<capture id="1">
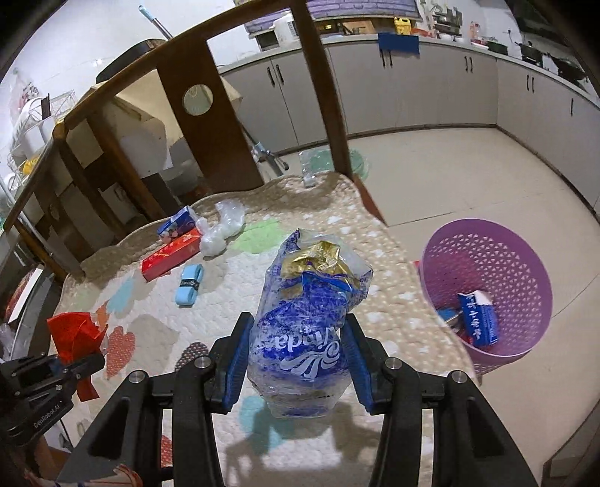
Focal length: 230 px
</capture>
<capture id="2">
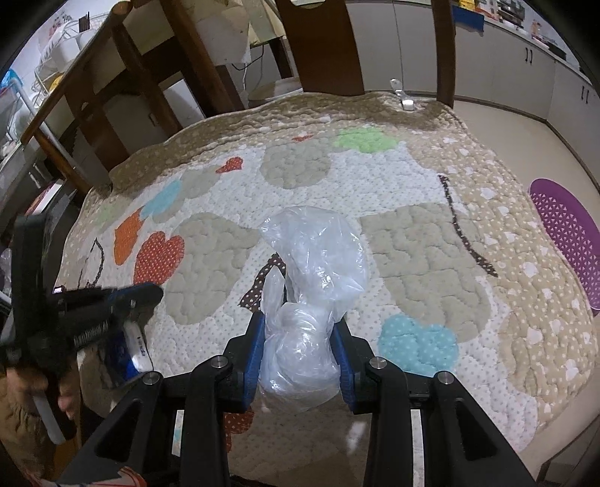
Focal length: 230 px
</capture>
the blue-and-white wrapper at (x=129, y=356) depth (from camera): 15.5 cm
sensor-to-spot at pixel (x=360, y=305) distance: 15.1 cm
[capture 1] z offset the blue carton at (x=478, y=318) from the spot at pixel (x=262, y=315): 19.1 cm
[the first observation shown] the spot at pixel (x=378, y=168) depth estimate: 115.1 cm
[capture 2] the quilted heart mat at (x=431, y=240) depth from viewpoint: 16.3 cm
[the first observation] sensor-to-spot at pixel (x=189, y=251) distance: 35.5 cm
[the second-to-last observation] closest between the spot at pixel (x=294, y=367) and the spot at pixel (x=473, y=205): The spot at pixel (x=294, y=367)
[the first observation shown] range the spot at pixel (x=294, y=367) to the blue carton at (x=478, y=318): 38.0 cm
